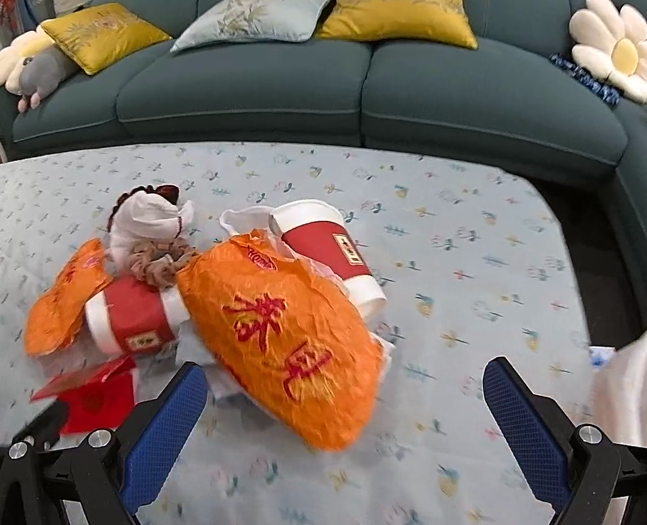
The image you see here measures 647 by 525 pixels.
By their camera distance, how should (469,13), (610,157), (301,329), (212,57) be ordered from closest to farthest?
(301,329)
(610,157)
(212,57)
(469,13)

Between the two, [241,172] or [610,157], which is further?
[610,157]

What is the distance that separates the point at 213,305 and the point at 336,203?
19.1cm

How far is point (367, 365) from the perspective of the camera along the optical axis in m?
0.192

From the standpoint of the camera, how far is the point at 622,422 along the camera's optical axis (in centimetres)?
15.4

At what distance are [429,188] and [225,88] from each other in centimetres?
62.1

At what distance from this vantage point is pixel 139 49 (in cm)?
97.6

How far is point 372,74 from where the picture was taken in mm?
696

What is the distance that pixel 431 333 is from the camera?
253 mm

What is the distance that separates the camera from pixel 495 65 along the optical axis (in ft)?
2.199

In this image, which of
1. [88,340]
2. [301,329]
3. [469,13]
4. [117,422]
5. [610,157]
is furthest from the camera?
[469,13]

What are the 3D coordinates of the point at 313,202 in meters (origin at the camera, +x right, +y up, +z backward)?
(-0.008, 0.044, -0.250)

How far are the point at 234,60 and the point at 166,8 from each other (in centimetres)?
74.9

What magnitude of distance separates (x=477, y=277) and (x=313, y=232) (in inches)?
6.05

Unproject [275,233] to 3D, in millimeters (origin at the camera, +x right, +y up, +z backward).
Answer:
(-33, 20, -234)

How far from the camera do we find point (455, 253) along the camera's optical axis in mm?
299

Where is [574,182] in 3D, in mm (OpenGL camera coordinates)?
(676, 224, -728)

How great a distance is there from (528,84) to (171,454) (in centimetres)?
91.5

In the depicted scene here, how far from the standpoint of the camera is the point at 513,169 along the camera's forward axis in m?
0.761

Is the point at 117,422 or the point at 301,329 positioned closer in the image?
the point at 301,329

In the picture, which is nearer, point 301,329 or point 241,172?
point 301,329

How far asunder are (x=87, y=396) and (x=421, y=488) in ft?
0.897

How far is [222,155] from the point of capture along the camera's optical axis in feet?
1.344
